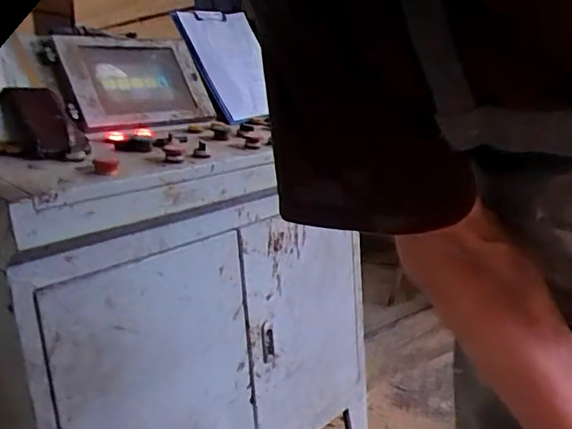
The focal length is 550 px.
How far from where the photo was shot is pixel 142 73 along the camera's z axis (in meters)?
1.16

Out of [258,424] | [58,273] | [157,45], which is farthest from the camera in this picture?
[157,45]

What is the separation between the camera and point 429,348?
6.864 ft

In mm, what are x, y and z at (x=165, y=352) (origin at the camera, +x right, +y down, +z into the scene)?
(-205, 234, 931)

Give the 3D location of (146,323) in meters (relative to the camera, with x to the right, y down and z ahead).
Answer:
(-0.224, 0.175, 0.880)

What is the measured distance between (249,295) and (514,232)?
26.59 inches

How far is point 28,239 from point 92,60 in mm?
507

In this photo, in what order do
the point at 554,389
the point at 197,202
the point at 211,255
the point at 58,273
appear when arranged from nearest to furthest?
the point at 554,389 < the point at 58,273 < the point at 197,202 < the point at 211,255

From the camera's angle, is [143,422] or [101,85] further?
[101,85]

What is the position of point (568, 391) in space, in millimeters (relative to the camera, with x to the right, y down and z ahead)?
(183, 115, 355)

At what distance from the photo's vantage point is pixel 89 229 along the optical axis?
0.76 meters

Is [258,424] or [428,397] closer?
[258,424]

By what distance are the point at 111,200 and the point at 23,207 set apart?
0.420ft

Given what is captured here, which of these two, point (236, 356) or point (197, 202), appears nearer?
point (197, 202)

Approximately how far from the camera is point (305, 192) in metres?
0.38

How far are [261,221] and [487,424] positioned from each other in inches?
25.84

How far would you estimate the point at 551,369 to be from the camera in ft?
1.19

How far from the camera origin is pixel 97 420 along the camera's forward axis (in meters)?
0.84

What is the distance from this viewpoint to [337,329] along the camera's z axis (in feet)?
4.31

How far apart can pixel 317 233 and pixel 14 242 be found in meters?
0.67

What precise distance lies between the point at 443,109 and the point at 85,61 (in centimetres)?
94.6

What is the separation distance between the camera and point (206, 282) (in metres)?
0.97

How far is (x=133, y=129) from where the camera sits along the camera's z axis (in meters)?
1.05
